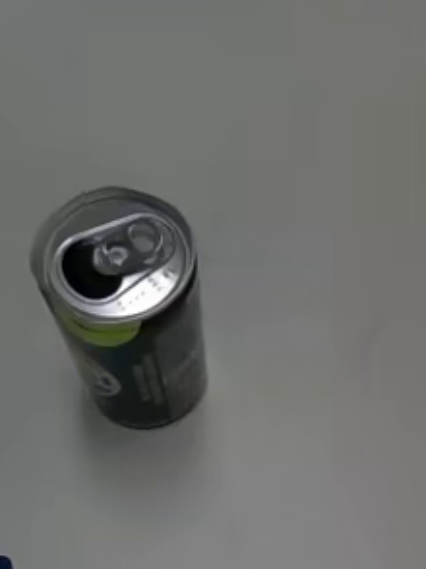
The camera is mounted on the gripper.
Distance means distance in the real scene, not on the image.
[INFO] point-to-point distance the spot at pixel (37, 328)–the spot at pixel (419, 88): 23.8 centimetres
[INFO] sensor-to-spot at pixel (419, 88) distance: 41.5 centimetres
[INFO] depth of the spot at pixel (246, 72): 42.2 centimetres
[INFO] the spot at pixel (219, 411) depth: 32.5 centimetres
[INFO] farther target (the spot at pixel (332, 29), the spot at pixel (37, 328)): the spot at pixel (332, 29)
